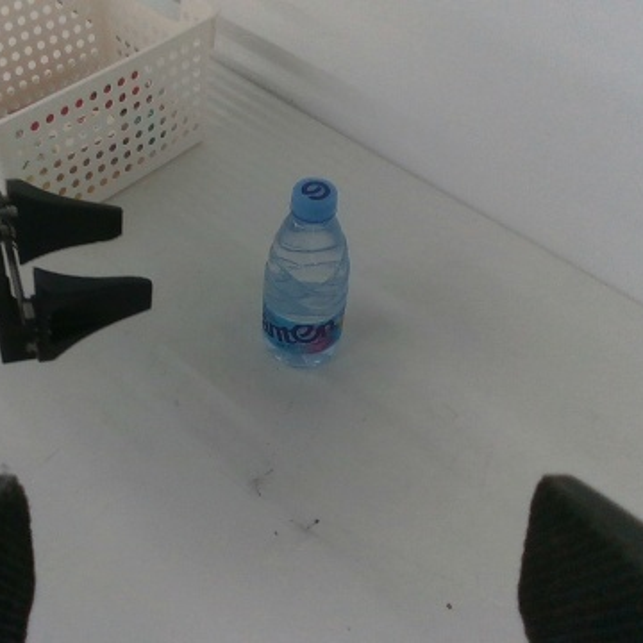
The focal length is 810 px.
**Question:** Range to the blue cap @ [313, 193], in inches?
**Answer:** 22.0

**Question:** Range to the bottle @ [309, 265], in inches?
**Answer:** 22.7

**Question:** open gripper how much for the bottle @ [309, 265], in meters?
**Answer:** 0.060

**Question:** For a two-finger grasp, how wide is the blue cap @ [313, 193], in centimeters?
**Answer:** 3.0

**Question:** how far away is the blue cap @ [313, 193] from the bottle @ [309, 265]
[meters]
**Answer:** 0.052

